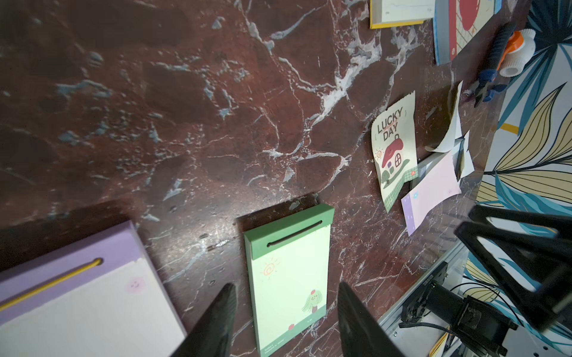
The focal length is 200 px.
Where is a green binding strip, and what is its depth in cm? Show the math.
Pixel: (271, 236)
Opposite edges: (286, 217), (295, 240)
Apparent size = sqrt((295 - 286)**2 + (240 - 217)**2) = 25 px
Actual size ~ 2.1 cm
Depth = focal length * actual size / apparent size = 200 * 2.1 / 25 = 16.8 cm
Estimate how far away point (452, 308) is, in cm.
43.9
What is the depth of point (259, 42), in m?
0.141
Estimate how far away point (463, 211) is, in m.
0.531
